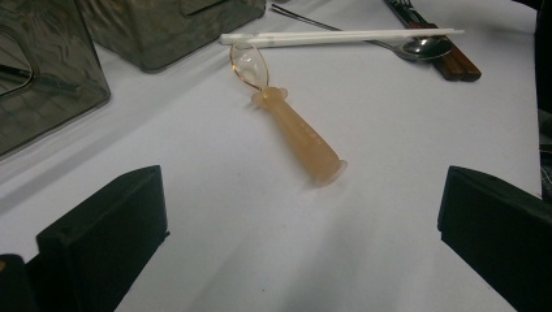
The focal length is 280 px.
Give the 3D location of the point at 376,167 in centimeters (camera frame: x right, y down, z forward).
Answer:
(6.4, 0.7, 18.1)

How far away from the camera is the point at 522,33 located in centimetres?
35.5

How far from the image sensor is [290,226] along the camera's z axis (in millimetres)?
147

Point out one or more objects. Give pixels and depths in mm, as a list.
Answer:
- metal spoon (427, 47): 261 mm
- amber plastic spoon (293, 130): 177 mm

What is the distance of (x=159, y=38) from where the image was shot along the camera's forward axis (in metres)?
0.195

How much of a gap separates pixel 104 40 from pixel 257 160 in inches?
6.05

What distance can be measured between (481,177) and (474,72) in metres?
0.233

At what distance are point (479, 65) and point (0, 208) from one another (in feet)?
1.273

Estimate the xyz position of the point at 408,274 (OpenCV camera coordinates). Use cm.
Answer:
(6.5, 5.9, 13.9)

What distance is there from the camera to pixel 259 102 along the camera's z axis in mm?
197

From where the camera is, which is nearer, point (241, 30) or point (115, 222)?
point (115, 222)

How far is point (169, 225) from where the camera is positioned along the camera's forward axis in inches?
5.43

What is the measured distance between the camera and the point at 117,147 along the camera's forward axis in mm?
163

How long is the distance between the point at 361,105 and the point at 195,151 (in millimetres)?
128

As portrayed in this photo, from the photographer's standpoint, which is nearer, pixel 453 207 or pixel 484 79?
pixel 453 207

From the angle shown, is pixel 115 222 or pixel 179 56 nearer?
pixel 115 222

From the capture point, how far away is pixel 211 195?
152mm

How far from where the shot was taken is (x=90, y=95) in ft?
0.565
